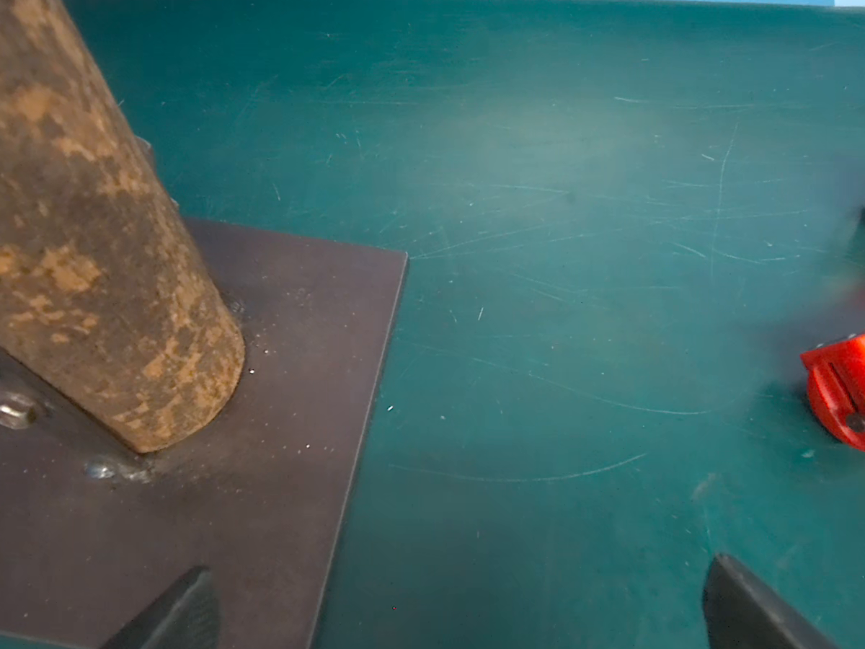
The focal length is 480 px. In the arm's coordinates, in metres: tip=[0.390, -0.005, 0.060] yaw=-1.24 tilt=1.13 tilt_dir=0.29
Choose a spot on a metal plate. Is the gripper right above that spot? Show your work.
Metal plate: pixel (73, 523)
Spot straight below the gripper: (442, 595)
Gap right in the image ≈ -0.109 m
Gap up in the image ≈ 0.016 m
Image right, in the arm's axes = (cos(yaw), sin(yaw)) = (cos(-1.24), sin(-1.24)) = (0.325, -0.946)
Image up, in the arm's axes = (-sin(yaw), cos(yaw)) = (0.946, 0.325)
Move = gap right · image right + gap up · image up = -0.109 · (0.325, -0.946) + 0.016 · (0.946, 0.325) = (-0.020, 0.108) m
Goal = tip + move = (0.390, -0.005) + (-0.020, 0.108) = (0.370, 0.103) m
Distance to move = √((-0.020)² + 0.108²) = 0.110 m
Lined up (within 0.02 m)? 0.110 ≥ 0.02, so no
